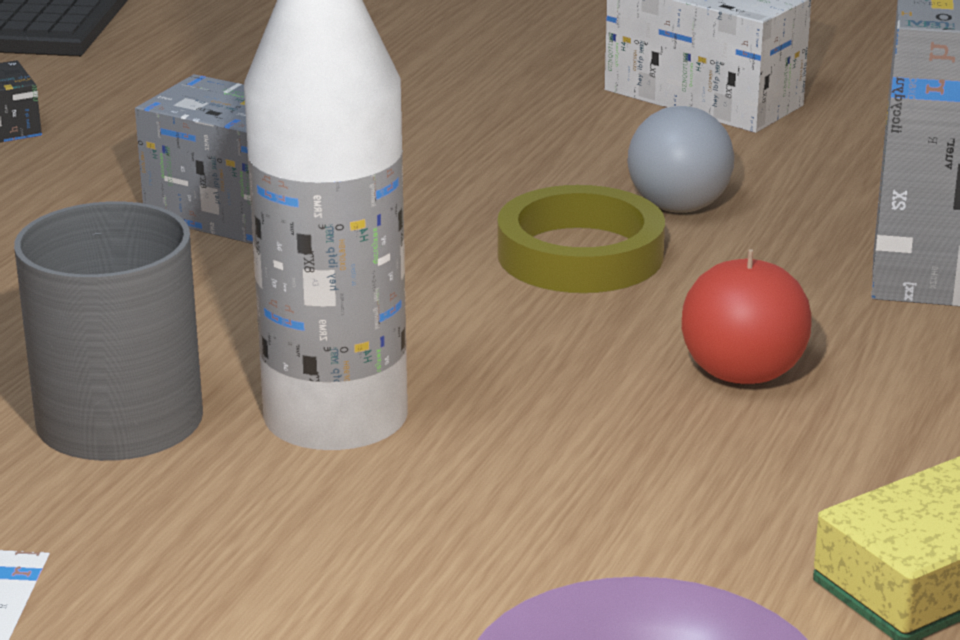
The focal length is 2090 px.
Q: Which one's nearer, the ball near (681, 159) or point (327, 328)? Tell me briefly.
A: Point (327, 328) is in front.
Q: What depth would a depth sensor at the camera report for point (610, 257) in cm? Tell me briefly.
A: Estimated at 121.4 centimetres.
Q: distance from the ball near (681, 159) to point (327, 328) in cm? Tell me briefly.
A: Estimated: 32.9 centimetres.
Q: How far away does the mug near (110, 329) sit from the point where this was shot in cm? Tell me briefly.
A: Approximately 102.6 centimetres.
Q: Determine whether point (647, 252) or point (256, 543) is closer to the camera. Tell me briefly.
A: Point (256, 543) is nearer.
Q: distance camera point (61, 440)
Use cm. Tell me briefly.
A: That's 106.3 centimetres.
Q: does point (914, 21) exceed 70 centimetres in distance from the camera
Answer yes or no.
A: yes
